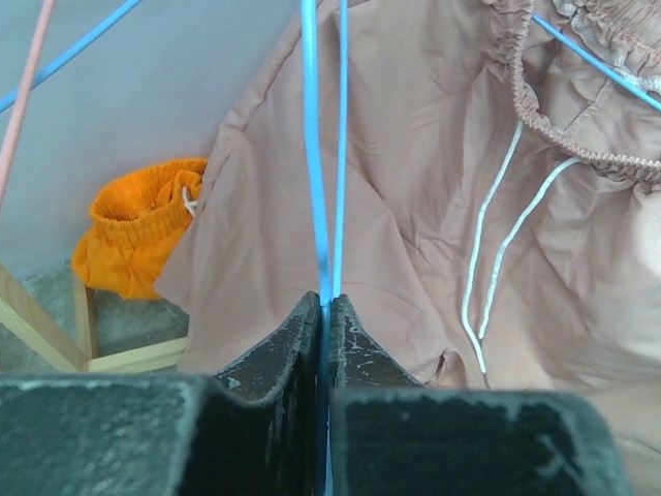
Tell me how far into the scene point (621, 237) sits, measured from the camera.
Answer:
29.8 cm
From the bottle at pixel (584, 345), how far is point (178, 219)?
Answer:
I'd need a view that shows the bottle, and this one doesn't.
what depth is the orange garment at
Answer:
45.3 cm
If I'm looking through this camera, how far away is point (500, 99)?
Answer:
31.2 cm
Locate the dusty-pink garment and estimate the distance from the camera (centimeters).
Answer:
(583, 259), 33.7 cm
